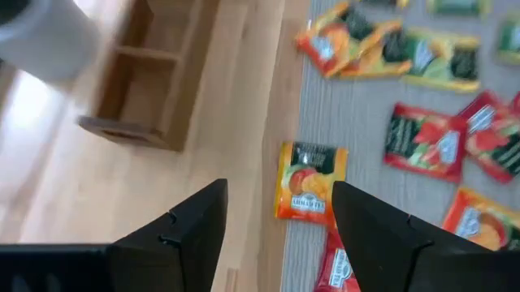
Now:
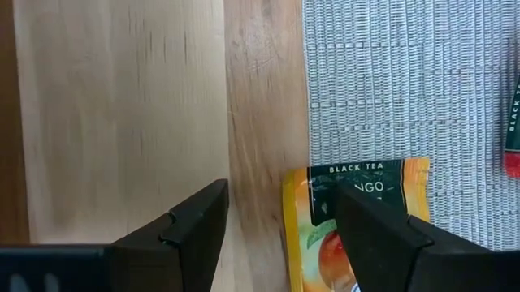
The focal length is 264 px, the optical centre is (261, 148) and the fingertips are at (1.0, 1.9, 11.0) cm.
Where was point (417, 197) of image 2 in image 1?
[341, 166]
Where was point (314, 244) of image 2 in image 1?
[288, 174]
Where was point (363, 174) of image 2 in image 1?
[317, 146]
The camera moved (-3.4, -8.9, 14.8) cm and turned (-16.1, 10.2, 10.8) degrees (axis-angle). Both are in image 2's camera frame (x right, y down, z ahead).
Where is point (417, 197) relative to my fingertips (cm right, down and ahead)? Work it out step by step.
Match in image 1: (341, 166)
Lens distortion: small
With the camera's turn undone = (341, 166) rotated by (16.1, -10.2, -10.8) degrees = (288, 81)
Shift in x = 288 - 417 = -129 px
Pixels from centre = 288 - 261 = 27 px
Depth = (focal length * move right - pixels from centre * move ahead) / shift = (264 * (-3.4) - 27 * 14.8) / (-129) = (-897.6 - 399.6) / (-129) = -1297.2 / (-129) = 10.1 cm
Right of the camera = (x - centre x) * depth / focal length = (417 - 261) * 10.1 / 264 = 6.0 cm
Down from the camera = (y - centre y) * depth / focal length = (197 - 148) * 10.1 / 264 = 1.9 cm
Offset = (right, down, depth) - fingertips = (6.0, 1.9, 10.1) - (1.0, 1.9, 11.0) = (5.0, 0.0, -0.9) cm
Would closing now pinch that exact spot? no
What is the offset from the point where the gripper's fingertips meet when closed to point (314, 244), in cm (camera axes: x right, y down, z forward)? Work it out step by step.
Match in image 1: (288, 174)
Lens distortion: small
With the camera's turn undone = (288, 174) rotated by (16.1, -10.2, -10.8) degrees = (238, 98)
Shift in y = 98 - 244 = -146 px
Pixels from centre = 98 - 148 = -50 px
Depth = (focal length * move down - pixels from centre * move ahead) / shift = (264 * (-8.9) - (-50) * 14.8) / (-146) = (-2349.6 - (-740)) / (-146) = -1609.6 / (-146) = 11.0 cm
Right of the camera = (x - centre x) * depth / focal length = (314 - 261) * 11.0 / 264 = 2.2 cm
Down from the camera = (y - centre y) * depth / focal length = (244 - 148) * 11.0 / 264 = 4.0 cm
Offset = (right, down, depth) - fingertips = (2.2, 4.0, 11.0) - (1.0, 1.9, 11.0) = (1.2, 2.1, 0.0) cm
Would closing now pinch that exact spot? no
